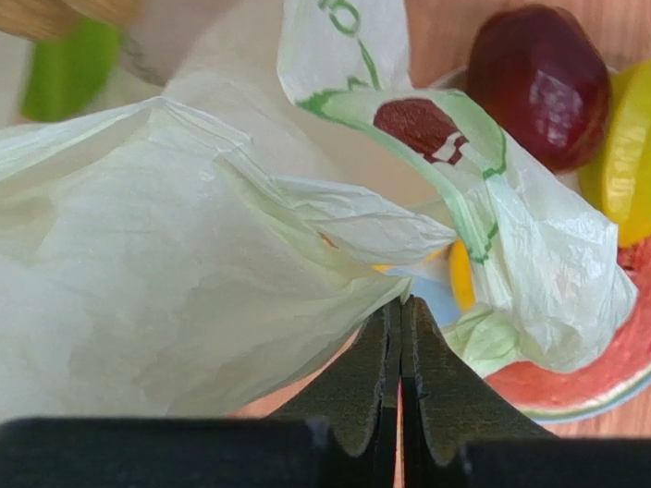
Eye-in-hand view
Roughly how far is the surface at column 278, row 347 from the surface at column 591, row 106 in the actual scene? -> 204 millimetres
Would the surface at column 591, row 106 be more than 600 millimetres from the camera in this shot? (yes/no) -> no
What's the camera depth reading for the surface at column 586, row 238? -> 113 millimetres
